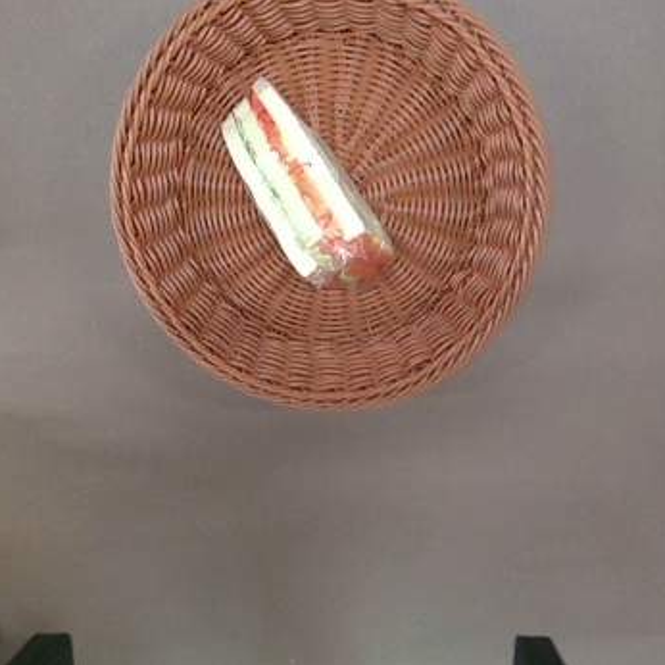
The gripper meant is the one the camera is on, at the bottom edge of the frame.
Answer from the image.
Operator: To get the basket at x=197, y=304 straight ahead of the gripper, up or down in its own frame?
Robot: It's up.
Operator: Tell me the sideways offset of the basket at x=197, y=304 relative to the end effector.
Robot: About 10.1 centimetres left.
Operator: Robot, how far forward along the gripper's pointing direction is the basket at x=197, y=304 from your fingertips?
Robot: 40.0 centimetres.
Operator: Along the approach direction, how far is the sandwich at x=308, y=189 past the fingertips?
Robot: About 31.2 centimetres.
